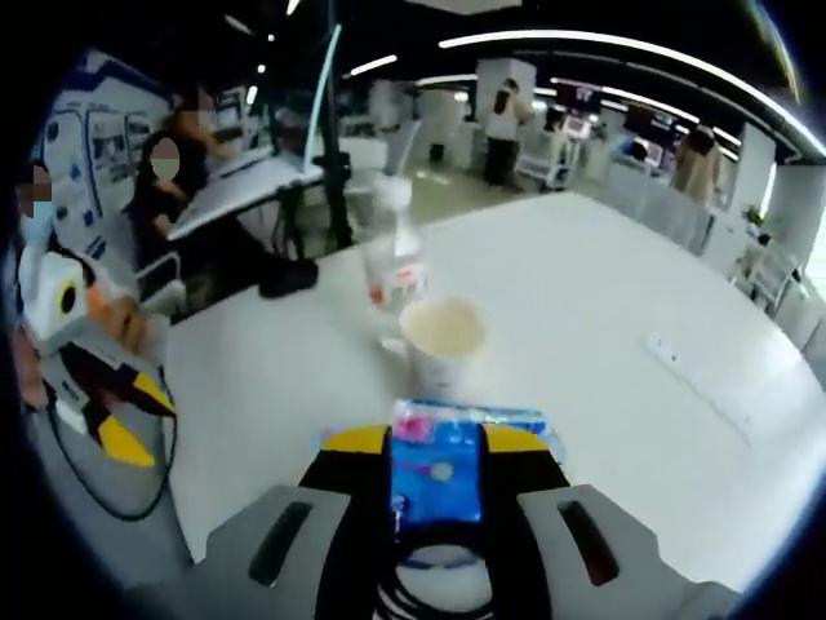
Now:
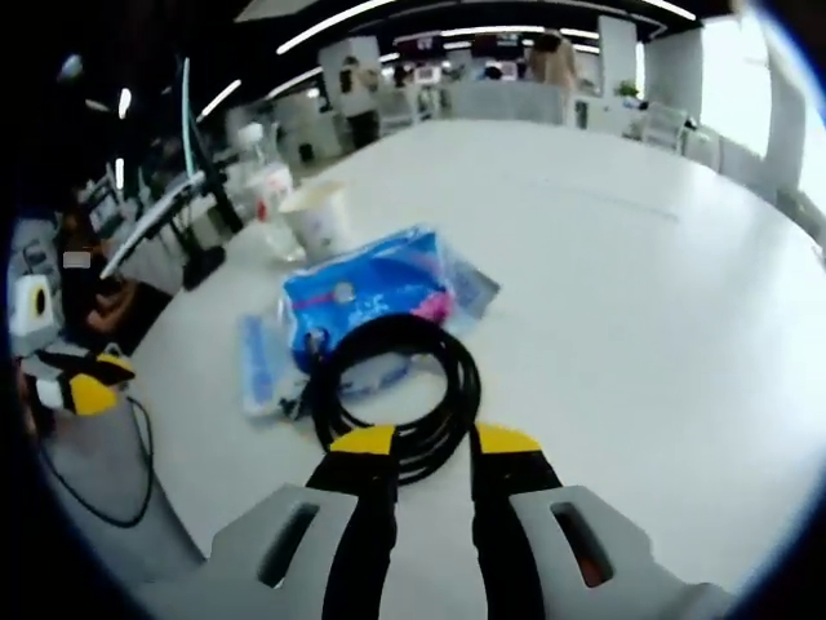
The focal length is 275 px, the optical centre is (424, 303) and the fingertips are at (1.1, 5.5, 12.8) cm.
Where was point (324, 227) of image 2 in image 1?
[446, 374]
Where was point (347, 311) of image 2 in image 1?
[439, 492]
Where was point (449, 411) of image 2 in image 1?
[490, 611]
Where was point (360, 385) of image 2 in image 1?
[423, 563]
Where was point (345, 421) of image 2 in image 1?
[398, 595]
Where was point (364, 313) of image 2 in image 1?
[454, 503]
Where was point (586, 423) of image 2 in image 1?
out of view
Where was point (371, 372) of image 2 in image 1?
[437, 557]
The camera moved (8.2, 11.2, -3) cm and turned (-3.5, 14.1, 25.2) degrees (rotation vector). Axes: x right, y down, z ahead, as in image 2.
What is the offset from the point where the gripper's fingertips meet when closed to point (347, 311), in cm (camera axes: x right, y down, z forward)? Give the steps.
Match in image 1: (439, 492)
Lens distortion: too large to triangulate
Depth by eye ~ 20.5 cm
Right of the camera = (x - centre x) * depth / focal length = (347 - 424) * 20.5 / 275 = -5.7 cm
Down from the camera = (y - centre y) * depth / focal length = (311 - 303) * 20.5 / 275 = 0.6 cm
Offset = (right, down, depth) - fingertips = (-5.7, 0.6, 20.5) - (1.1, 5.5, 12.8) = (-6.8, -4.9, 7.7) cm
If I closed now, would that point be between the fingertips? no
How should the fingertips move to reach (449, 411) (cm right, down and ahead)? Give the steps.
Match in image 1: (490, 611)
Lens distortion: too large to triangulate
Depth by eye ~ 14.3 cm
Right of the camera ~ 1.4 cm
Down from the camera ~ 5.9 cm
Offset = (right, down, depth) - fingertips = (1.4, 5.9, 14.3) - (1.1, 5.5, 12.8) = (0.3, 0.4, 1.5) cm
If I closed now, would that point be between the fingertips? no
